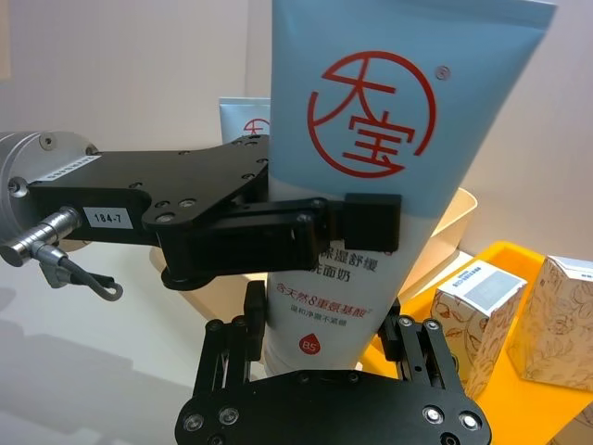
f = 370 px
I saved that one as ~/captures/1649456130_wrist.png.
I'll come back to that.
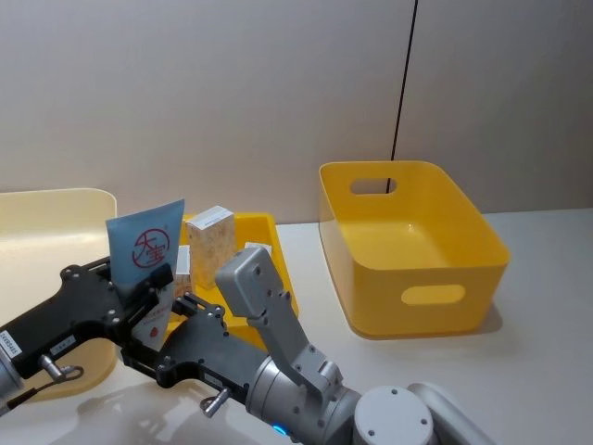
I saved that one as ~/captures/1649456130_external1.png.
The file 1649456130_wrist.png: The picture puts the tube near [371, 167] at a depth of 11 centimetres.
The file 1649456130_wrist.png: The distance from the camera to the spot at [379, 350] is 22 centimetres.
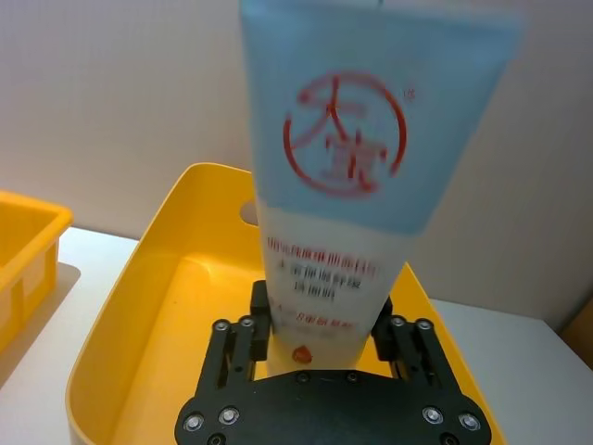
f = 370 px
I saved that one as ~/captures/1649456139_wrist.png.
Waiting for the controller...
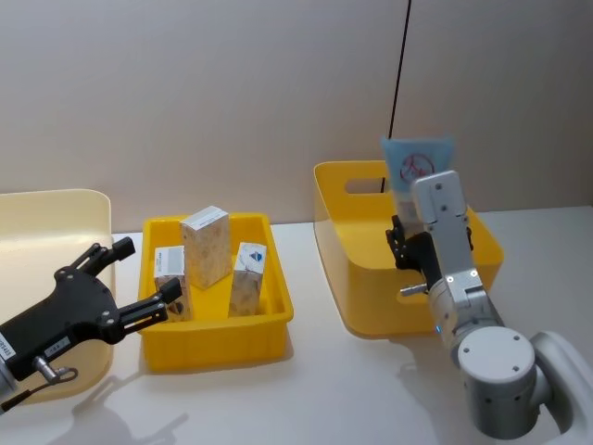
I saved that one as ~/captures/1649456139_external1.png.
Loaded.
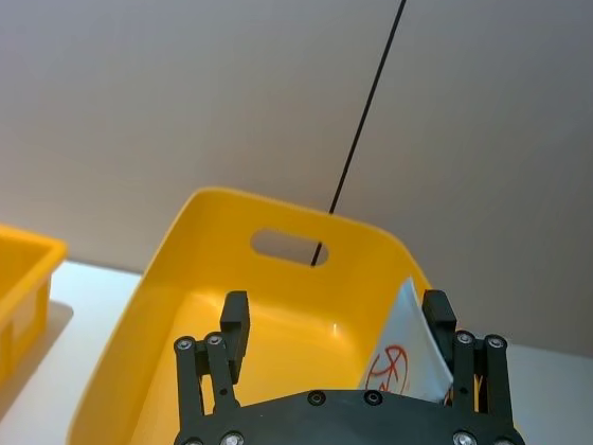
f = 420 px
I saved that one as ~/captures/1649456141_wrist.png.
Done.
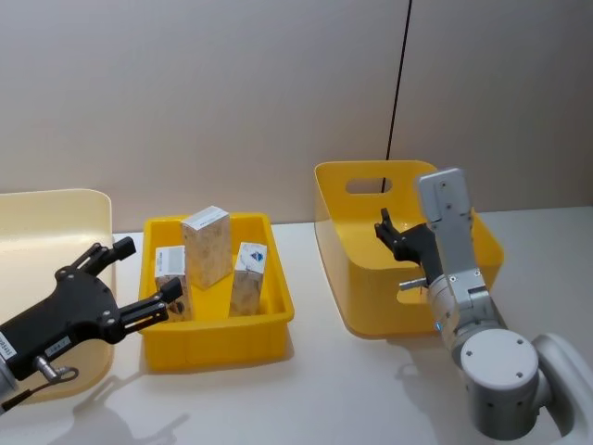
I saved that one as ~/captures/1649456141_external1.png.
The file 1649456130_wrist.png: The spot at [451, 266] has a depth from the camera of 44 centimetres.
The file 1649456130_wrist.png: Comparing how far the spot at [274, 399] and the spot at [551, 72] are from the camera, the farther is the spot at [551, 72].
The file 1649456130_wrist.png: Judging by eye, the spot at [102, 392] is 26 centimetres from the camera.
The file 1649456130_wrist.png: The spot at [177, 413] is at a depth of 25 centimetres.
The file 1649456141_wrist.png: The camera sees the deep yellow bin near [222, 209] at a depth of 39 centimetres.
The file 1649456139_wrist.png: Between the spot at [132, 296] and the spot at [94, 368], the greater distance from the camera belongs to the spot at [132, 296].
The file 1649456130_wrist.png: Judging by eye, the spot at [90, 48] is 53 centimetres from the camera.
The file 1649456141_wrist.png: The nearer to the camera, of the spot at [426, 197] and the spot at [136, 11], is the spot at [136, 11].
